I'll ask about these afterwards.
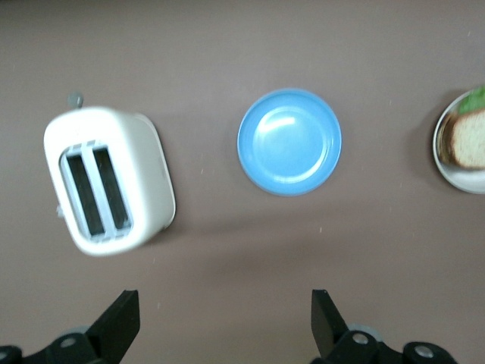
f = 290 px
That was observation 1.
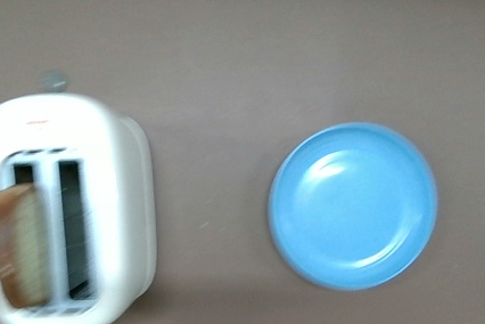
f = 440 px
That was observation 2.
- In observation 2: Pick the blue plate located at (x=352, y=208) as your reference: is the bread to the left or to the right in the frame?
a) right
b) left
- b
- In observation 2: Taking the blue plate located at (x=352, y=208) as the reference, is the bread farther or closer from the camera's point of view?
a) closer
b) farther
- a
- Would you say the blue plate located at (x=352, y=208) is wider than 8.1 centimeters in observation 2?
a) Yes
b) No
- a
